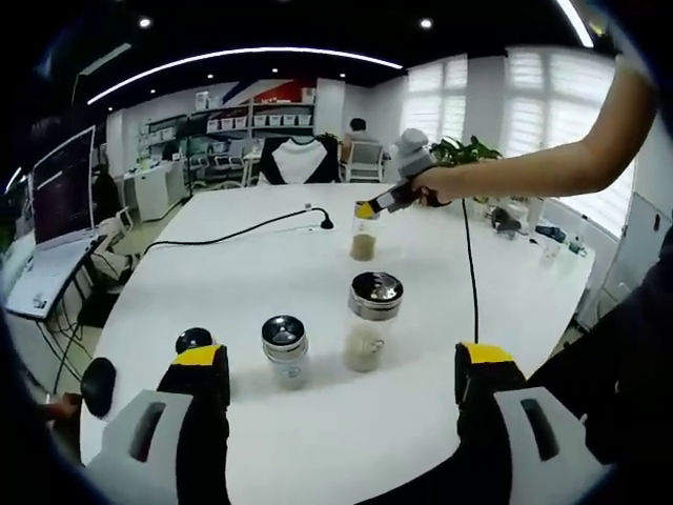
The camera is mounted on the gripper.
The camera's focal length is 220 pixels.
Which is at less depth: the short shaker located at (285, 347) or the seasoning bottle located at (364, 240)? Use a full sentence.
For the short shaker located at (285, 347) versus the seasoning bottle located at (364, 240), closer to the camera is the short shaker.

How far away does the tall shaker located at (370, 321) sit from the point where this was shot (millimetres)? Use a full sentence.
The tall shaker located at (370, 321) appears at a camera distance of 205 mm.

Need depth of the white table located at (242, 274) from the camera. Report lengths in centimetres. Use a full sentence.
The white table located at (242, 274) has a depth from the camera of 40.8 cm.

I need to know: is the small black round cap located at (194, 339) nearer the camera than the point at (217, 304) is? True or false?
true

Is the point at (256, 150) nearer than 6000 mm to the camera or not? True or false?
true

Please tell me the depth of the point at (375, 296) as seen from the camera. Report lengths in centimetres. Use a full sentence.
The point at (375, 296) has a depth from the camera of 20.2 cm.

